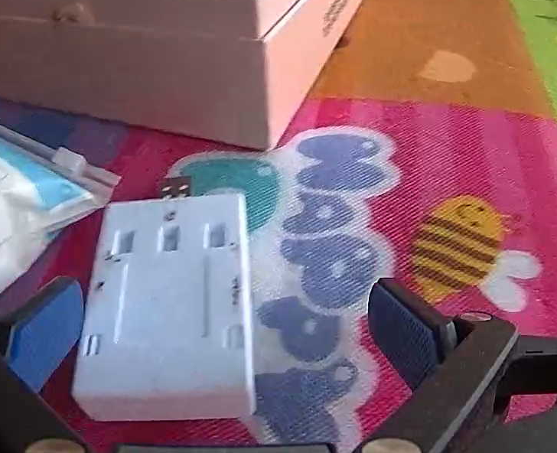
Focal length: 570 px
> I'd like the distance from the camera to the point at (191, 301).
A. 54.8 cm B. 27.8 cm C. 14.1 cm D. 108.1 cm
C. 14.1 cm
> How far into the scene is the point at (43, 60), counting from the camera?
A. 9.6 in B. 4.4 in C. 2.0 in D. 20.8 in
A. 9.6 in
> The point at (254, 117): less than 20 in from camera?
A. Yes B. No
A. Yes
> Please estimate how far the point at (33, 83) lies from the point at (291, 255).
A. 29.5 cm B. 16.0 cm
B. 16.0 cm
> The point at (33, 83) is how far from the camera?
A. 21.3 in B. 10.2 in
B. 10.2 in
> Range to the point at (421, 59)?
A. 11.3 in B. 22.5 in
A. 11.3 in
